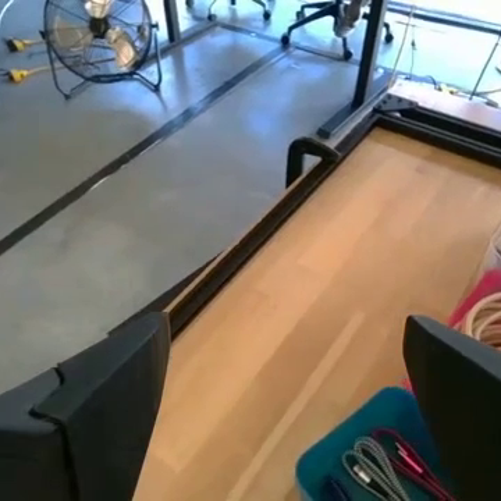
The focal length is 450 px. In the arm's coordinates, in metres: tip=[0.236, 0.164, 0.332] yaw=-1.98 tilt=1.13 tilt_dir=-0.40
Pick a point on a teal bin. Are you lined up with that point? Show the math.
Teal bin: at (388, 411)
Where the gripper would land if lowered straight down: below the picture
Error right in the picture ~ 0.118 m
Error up in the picture ~ 0.121 m
Picture right, in the arm's axes = (cos(yaw), sin(yaw)) = (cos(-1.98), sin(-1.98)) = (-0.398, -0.917)
Picture up, in the arm's axes = (-sin(yaw), cos(yaw)) = (0.917, -0.398)
Move = error right * picture right + error up * picture up = 0.118 * (-0.398, -0.917) + 0.121 * (0.917, -0.398) = (0.064, -0.156) m
Target = tip + move = (0.236, 0.164) + (0.064, -0.156) = (0.300, 0.008) m
Distance to move = sqrt(0.064**2 + (-0.156)**2) = 0.169 m
Lined up (within 0.02 m)? 0.169 >= 0.02, so no
